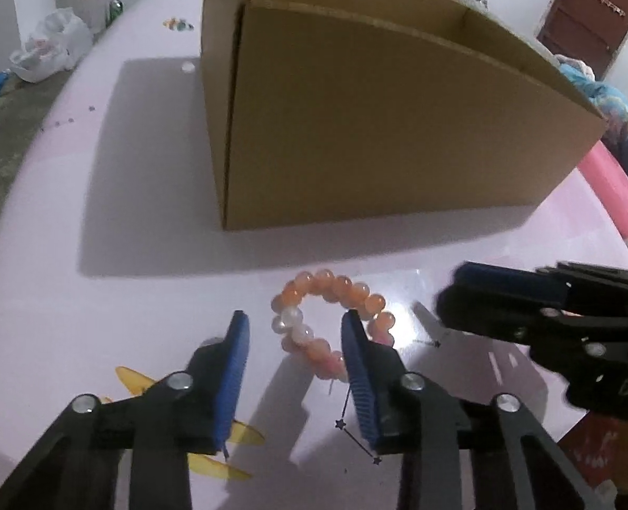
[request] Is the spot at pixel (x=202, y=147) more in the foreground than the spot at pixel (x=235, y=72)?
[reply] no
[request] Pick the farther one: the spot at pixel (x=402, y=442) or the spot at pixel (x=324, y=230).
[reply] the spot at pixel (x=324, y=230)
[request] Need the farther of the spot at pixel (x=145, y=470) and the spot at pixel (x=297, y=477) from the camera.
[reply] the spot at pixel (x=297, y=477)
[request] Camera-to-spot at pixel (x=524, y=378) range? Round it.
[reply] 15 centimetres
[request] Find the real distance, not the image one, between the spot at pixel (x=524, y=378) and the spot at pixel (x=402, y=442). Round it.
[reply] 14 centimetres
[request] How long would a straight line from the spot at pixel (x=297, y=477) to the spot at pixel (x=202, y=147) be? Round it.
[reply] 18 centimetres
